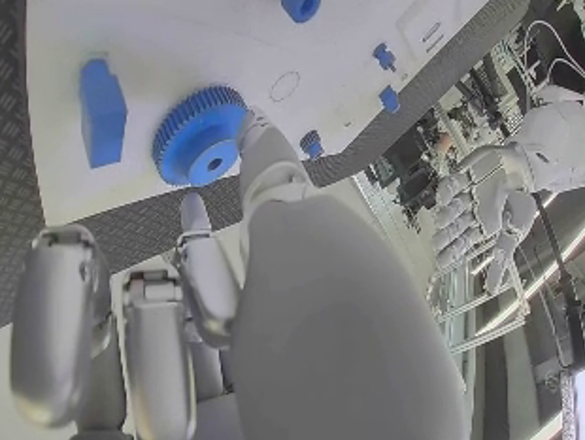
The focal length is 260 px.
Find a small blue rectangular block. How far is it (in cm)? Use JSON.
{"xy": [102, 110], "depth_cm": 6.6}
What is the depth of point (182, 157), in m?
0.126
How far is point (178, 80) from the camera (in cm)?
10.4
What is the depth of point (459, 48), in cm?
29.9
